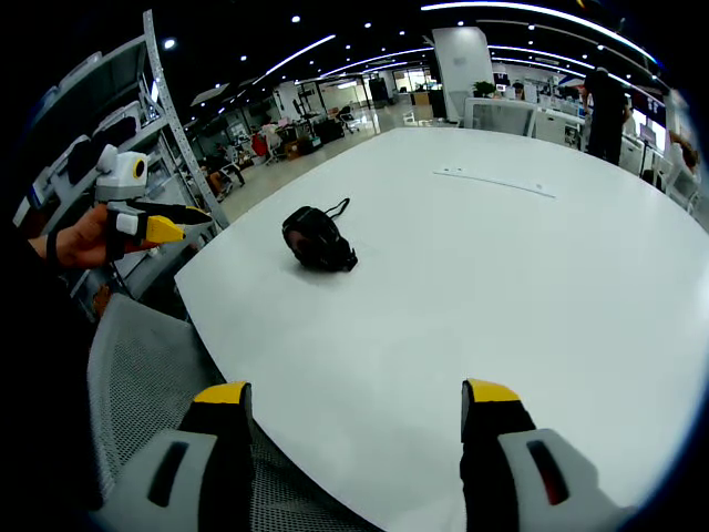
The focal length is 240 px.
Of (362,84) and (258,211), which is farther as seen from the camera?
(362,84)

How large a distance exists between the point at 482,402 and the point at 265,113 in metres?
6.87

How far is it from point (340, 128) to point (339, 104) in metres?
1.29

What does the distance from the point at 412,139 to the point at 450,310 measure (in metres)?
0.81

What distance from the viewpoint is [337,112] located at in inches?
182.28

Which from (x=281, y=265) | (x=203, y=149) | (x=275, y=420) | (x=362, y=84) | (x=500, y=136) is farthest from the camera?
(x=362, y=84)

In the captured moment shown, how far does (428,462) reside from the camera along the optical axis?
0.455ft

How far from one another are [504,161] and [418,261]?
48.2 centimetres

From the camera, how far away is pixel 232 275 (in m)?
0.40

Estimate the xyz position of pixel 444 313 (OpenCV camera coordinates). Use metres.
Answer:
(0.094, 0.043, 0.242)

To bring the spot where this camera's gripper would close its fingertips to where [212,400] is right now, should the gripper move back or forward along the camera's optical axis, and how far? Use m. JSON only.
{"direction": "back", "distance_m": 0.045}

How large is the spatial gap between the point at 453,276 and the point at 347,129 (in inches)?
210.55

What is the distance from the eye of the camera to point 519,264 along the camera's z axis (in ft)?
0.85

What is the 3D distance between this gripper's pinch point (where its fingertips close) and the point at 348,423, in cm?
9.3

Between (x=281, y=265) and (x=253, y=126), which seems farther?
(x=253, y=126)

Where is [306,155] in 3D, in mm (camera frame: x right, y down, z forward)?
(-1005, -2278, 4034)

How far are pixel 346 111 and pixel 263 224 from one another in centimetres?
544.2

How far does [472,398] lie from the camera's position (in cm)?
9.1

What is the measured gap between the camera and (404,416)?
0.575ft

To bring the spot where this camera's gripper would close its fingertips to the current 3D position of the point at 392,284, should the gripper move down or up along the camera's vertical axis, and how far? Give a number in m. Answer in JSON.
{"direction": "up", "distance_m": 0.049}

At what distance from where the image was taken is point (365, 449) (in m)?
0.16

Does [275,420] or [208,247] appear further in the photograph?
[208,247]

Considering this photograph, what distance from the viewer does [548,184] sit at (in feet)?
1.25

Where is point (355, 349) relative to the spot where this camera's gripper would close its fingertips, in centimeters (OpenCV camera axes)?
(-0.8, 1.8, 11.2)

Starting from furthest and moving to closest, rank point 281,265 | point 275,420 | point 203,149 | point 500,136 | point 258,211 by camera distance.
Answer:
point 203,149 → point 500,136 → point 258,211 → point 281,265 → point 275,420

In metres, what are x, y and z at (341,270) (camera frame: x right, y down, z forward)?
(-0.024, -0.004, 0.331)

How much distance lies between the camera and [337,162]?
75.0 centimetres
